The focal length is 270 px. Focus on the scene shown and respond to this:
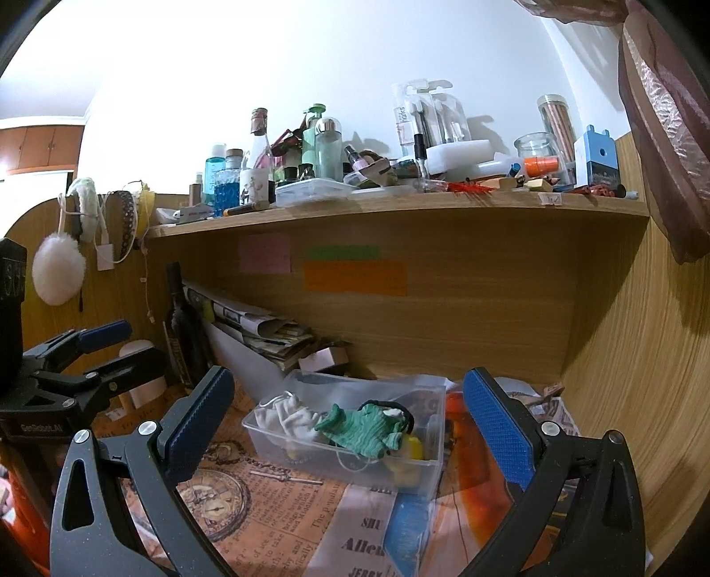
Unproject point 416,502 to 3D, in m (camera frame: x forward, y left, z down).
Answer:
(0.248, -0.081, 0.248)

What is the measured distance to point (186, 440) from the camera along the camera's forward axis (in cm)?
6.6

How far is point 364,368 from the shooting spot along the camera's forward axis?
21.19 inches

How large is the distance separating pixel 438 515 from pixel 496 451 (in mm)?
256

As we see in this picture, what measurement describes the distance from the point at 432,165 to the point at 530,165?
10.6cm

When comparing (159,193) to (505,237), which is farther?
(159,193)

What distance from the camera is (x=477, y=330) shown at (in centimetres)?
43.9

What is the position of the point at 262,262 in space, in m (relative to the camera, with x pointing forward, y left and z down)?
(0.580, 0.189, -0.070)

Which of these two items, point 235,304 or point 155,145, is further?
point 155,145

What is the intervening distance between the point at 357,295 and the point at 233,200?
0.913 feet

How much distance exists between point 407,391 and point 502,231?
324 millimetres

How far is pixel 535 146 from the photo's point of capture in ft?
0.813

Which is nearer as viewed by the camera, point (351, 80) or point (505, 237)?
point (505, 237)

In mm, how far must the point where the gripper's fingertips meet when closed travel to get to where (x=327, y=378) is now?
336

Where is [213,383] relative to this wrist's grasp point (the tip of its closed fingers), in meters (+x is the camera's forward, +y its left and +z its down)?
(-0.040, 0.051, -0.003)

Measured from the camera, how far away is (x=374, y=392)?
0.458 metres

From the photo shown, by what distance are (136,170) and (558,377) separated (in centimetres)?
141.7

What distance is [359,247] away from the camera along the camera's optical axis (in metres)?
0.491

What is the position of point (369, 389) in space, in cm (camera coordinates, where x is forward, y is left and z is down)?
(45.7, -3.7, 16.7)

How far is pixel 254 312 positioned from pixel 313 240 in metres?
0.178

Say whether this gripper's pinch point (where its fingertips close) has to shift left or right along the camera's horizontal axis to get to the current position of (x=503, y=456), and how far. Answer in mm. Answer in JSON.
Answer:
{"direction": "right", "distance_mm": 50}

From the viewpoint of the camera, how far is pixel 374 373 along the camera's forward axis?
53.4cm

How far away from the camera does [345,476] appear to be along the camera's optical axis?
0.939 ft

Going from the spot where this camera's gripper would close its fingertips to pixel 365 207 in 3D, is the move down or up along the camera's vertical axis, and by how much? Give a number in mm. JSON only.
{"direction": "up", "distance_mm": 118}

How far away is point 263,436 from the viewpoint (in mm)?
310

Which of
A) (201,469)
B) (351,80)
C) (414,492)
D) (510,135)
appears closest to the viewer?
(414,492)

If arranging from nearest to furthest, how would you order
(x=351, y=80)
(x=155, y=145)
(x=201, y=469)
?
1. (x=201, y=469)
2. (x=351, y=80)
3. (x=155, y=145)
